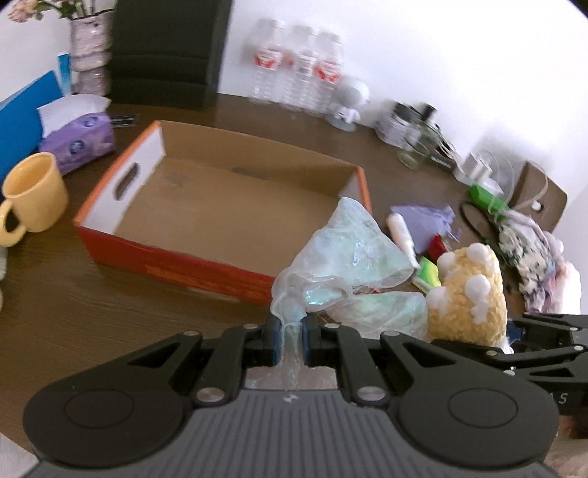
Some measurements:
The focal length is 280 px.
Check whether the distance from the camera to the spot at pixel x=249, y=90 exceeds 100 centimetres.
no

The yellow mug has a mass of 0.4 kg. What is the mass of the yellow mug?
0.4 kg

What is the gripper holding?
A crumpled, sheer whitish bag or wrap

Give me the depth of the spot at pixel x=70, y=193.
32.4 centimetres

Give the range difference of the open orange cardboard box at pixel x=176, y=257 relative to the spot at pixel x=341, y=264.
9.2 centimetres

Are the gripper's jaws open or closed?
The jaws are nearly closed, pinching a crumpled sheer material between them.

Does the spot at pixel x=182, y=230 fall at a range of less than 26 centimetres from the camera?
no

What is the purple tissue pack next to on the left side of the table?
The purple pack is next to a yellow mug.

